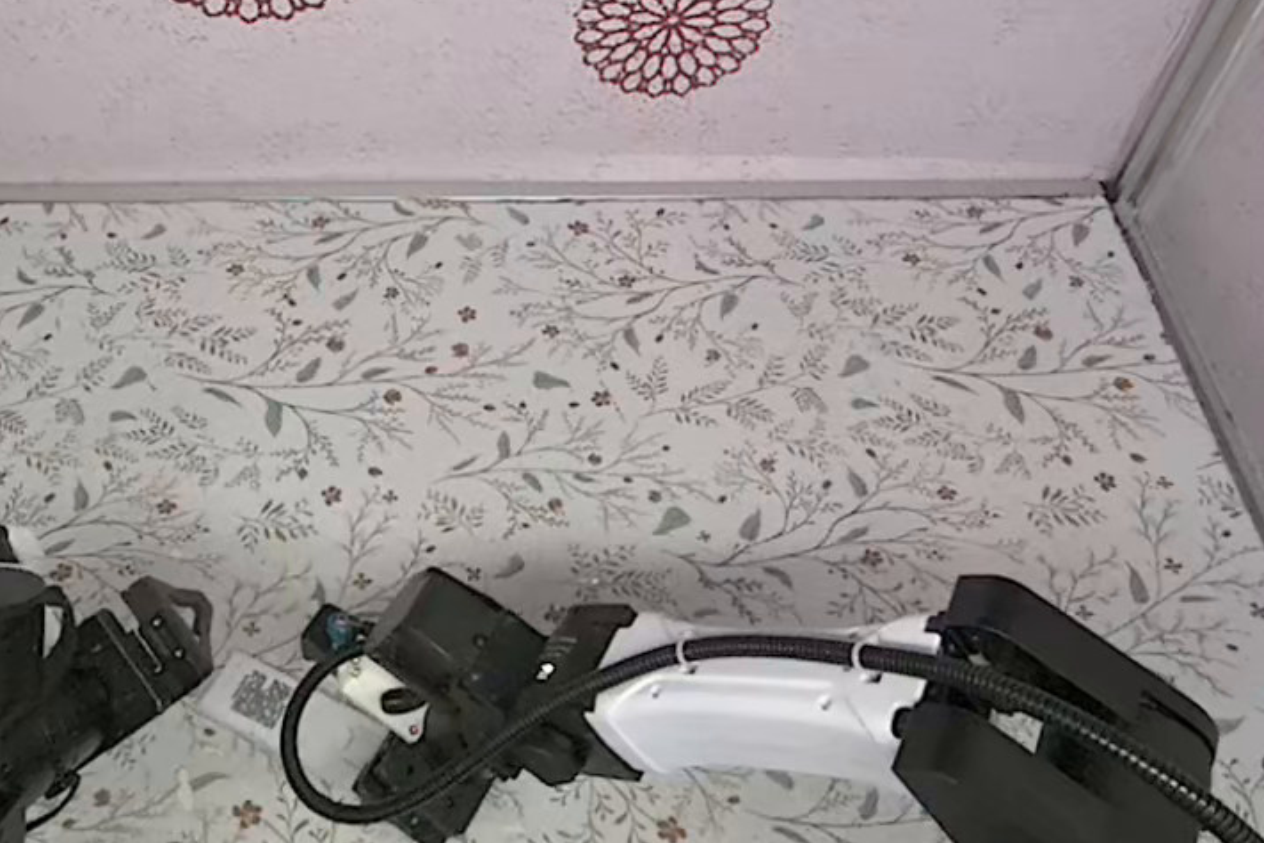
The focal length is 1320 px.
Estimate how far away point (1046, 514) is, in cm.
101.5
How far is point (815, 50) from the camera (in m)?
1.168
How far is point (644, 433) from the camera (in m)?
1.071
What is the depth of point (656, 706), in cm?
60.6
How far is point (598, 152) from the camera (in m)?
1.261
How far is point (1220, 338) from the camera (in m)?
1.170
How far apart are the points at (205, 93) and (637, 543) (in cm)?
56.2
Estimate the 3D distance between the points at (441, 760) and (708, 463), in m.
0.372
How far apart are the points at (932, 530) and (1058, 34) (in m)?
0.464
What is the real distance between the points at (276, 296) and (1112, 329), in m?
0.721
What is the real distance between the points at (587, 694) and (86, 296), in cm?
67.9
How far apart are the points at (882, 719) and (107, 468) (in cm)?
69.5
